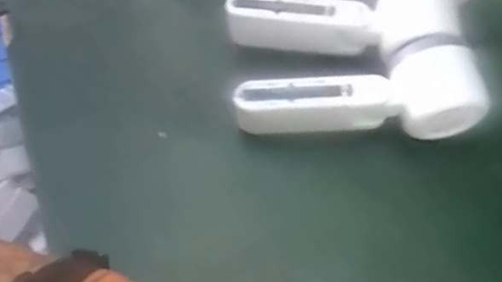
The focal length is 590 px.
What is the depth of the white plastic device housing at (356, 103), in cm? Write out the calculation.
Edges: (241, 129), (486, 84)
Real size ≈ 17.3 cm
Apparent size = √((486 - 241)² + (129 - 84)²) = 249 px
Distance from the camera = focal length × real size / apparent size = 590 × 17.3 / 249 = 41.0 cm
